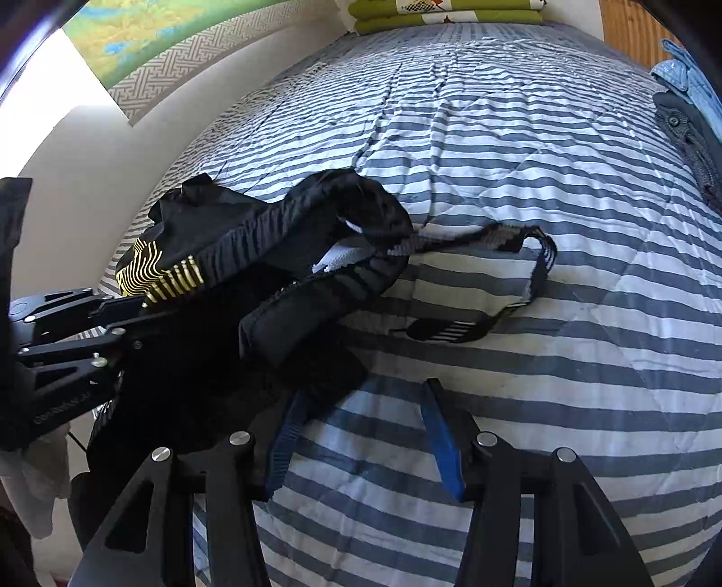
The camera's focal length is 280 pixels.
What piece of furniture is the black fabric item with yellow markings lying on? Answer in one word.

Bed

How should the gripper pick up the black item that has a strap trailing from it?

Pinch a thick fabric fold gently

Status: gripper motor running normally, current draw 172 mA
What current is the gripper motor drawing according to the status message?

The gripper motor is drawing 172 mA.

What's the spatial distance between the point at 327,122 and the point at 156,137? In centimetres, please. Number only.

69.5

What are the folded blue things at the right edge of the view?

Folded denim clothes

